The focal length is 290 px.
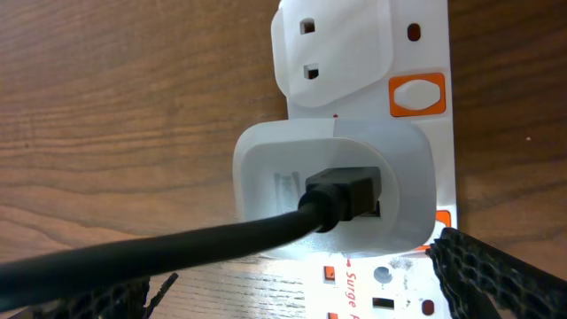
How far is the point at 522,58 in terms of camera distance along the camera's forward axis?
11.6cm

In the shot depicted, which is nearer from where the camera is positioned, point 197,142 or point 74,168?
point 197,142

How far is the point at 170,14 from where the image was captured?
172mm

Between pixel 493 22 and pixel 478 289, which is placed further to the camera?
pixel 493 22

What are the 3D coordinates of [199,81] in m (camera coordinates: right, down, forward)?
(-0.048, -0.046, 0.170)

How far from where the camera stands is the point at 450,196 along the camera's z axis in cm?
11.3

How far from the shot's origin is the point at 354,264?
0.123 m

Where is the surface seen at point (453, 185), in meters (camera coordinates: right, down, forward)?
(0.068, 0.011, 0.112)

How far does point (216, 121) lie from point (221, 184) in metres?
0.037

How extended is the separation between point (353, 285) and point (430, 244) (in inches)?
1.52

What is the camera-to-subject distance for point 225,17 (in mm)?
160

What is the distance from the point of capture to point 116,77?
0.628 feet

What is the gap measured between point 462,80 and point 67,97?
25.1 cm

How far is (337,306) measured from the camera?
12.9cm

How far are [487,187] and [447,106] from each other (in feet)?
0.147

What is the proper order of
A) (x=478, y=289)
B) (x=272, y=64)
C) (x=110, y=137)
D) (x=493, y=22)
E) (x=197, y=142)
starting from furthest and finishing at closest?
(x=110, y=137) → (x=197, y=142) → (x=272, y=64) → (x=493, y=22) → (x=478, y=289)

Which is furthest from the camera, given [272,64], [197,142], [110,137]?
[110,137]

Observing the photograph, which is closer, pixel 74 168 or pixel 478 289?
pixel 478 289

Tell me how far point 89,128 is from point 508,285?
242 mm

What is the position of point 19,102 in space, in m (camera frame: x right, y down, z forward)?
(-0.211, -0.045, 0.229)

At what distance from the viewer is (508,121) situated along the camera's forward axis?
119 mm

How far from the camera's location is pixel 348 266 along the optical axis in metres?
0.124

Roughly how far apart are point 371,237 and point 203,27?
0.477 ft
